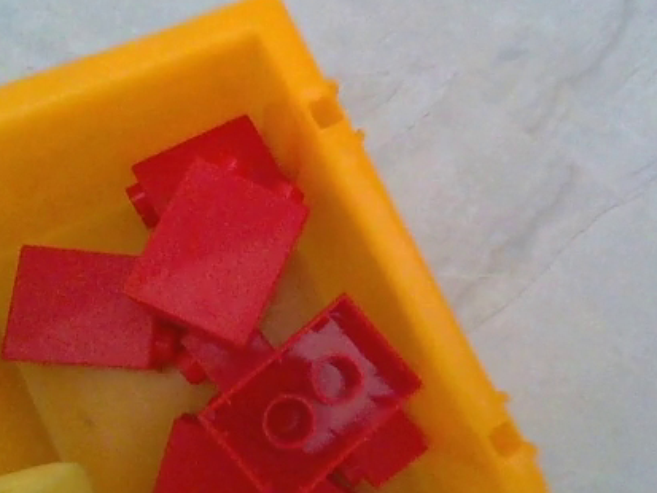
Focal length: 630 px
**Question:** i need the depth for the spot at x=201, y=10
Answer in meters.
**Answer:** Somewhere near 0.237 meters.

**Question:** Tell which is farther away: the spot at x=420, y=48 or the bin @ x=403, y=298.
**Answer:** The spot at x=420, y=48 is deeper.

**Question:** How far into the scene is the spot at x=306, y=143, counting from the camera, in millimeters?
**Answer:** Depth: 160 millimeters.

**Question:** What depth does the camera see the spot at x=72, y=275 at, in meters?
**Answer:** The spot at x=72, y=275 sits about 0.177 meters away.

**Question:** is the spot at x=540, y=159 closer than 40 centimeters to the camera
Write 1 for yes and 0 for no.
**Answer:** 1

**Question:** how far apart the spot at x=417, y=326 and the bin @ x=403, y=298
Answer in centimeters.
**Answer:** That's roughly 0.7 centimeters.

